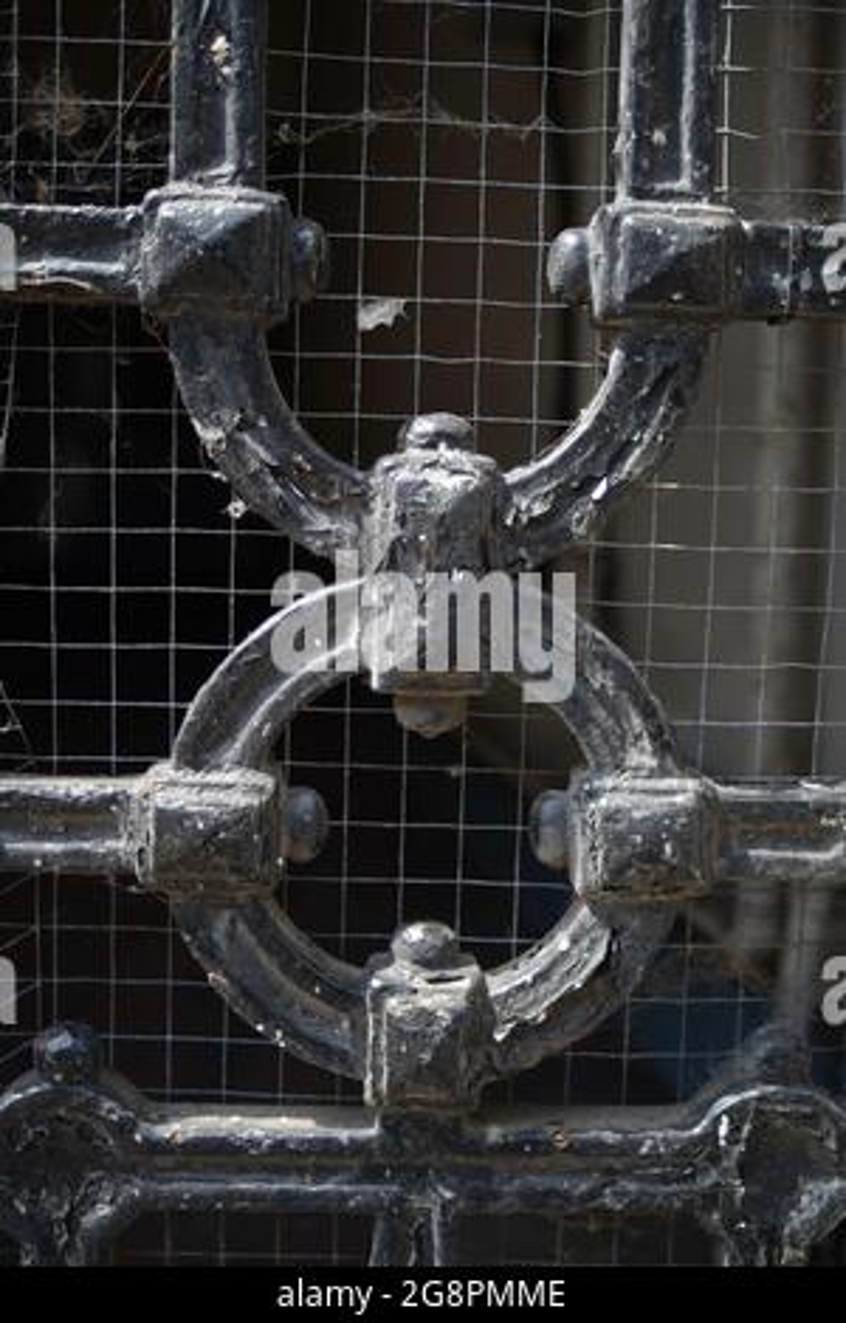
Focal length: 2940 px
What is the direct line distance between the iron ring ornament near (427, 952) and the spot at (762, 1059)? No need to be exact.
around 9 centimeters
What is the direct line distance between the spot at (449, 86) and the metal bolt head near (303, 825)? No need to be exact.
around 20 centimeters
What is the direct line distance between the spot at (810, 136) and the spot at (669, 985)? No need to be exact.
around 22 centimeters
